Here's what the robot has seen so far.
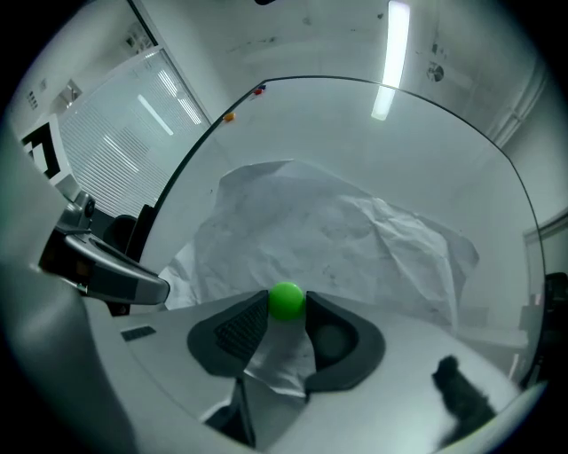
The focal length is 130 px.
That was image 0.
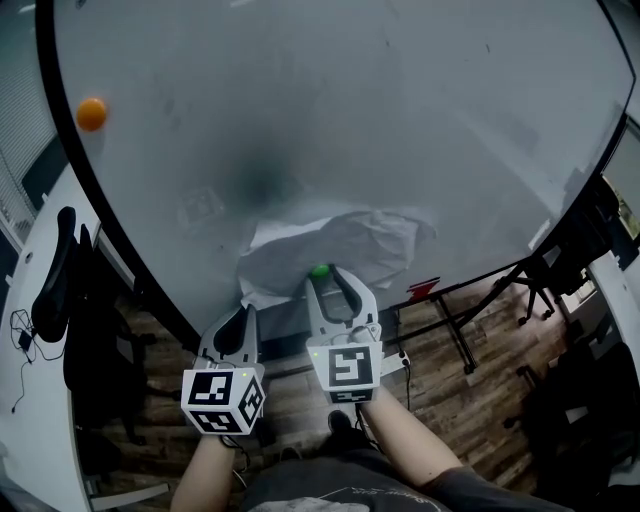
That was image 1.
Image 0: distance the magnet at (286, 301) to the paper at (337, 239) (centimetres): 6.9
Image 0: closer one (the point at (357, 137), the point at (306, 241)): point at (306, 241)
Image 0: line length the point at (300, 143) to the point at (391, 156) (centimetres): 12.6
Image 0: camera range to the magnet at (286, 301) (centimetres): 10.5
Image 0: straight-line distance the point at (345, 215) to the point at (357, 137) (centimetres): 13.1
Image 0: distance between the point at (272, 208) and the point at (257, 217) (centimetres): 1.7
